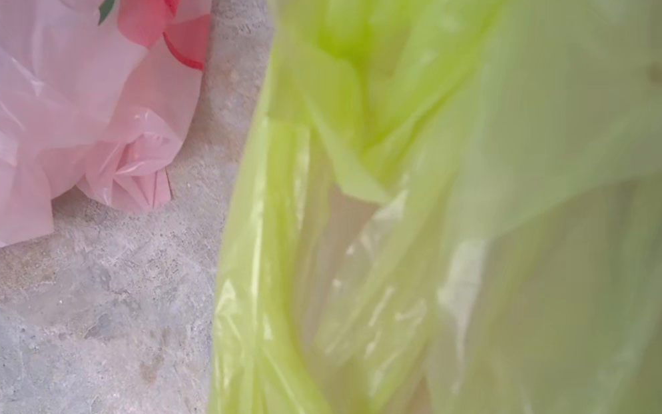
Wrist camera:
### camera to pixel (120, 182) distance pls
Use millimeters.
234

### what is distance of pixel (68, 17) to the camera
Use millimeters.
171

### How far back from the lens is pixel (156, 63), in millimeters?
210

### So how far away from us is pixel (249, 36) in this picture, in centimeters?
26.1

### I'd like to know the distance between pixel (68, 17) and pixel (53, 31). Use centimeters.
0.8

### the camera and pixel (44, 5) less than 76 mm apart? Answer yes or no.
no

